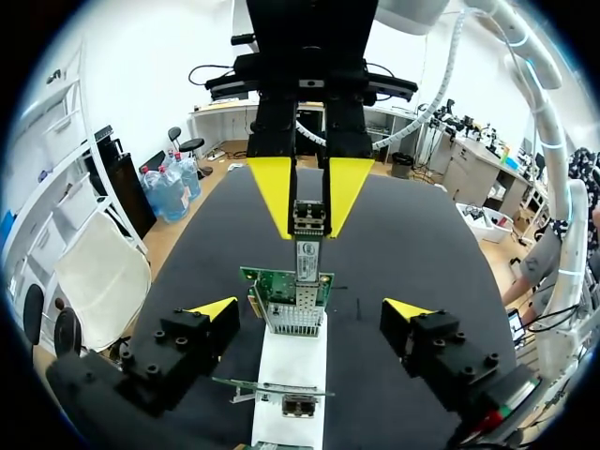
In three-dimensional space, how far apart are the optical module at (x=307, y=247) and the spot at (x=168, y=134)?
233.5 centimetres.

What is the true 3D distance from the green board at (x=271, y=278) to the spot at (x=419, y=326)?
10.5 centimetres.

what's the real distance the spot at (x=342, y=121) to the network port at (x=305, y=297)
12.6 centimetres.

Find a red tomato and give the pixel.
Not in this picture.

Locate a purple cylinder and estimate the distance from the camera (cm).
Not in frame.

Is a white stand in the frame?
Yes.

